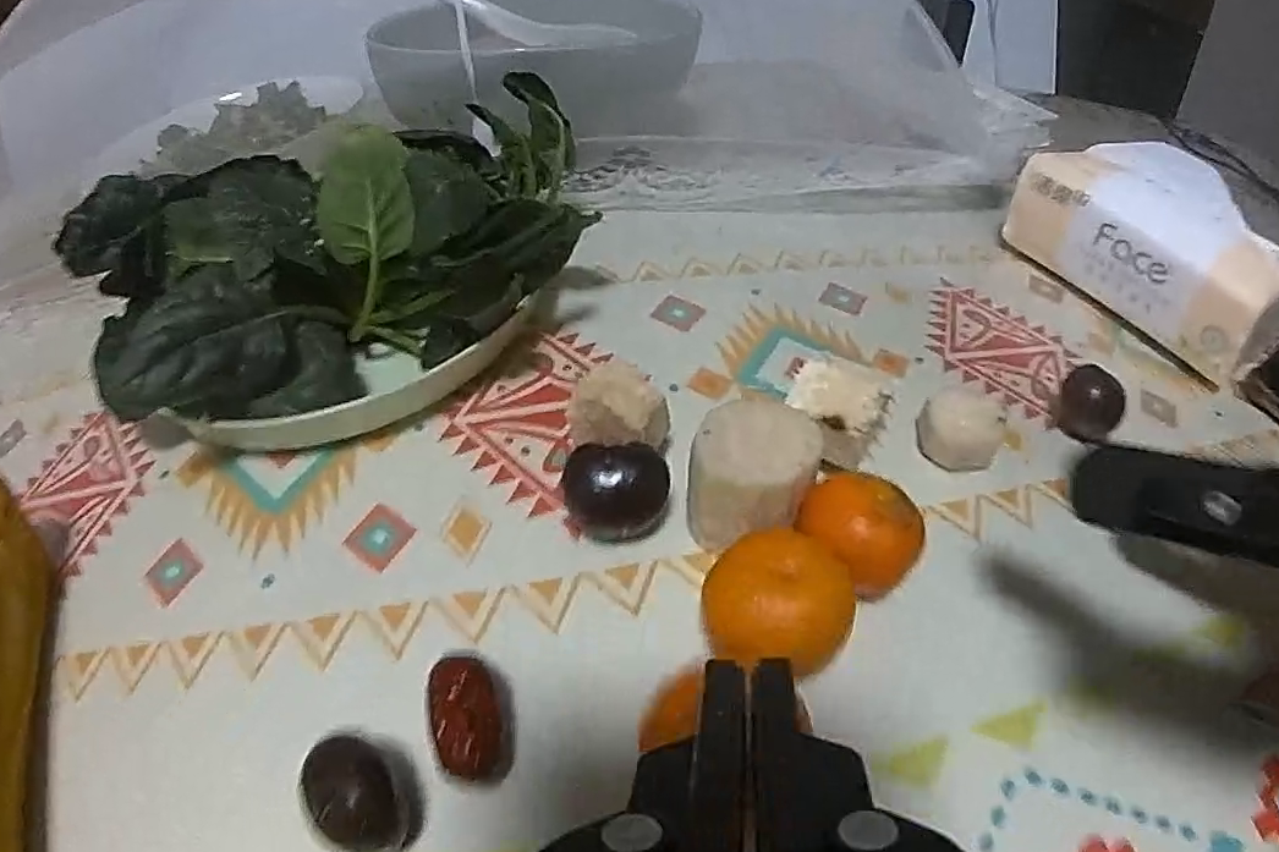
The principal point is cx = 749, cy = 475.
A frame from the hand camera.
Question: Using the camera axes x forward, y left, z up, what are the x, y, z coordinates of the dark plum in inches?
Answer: (7.7, 1.4, -0.1)

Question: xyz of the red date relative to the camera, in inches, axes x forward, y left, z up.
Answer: (5.9, 2.4, -2.0)

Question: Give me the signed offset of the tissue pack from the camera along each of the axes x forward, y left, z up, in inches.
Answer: (11.7, -7.3, 4.1)

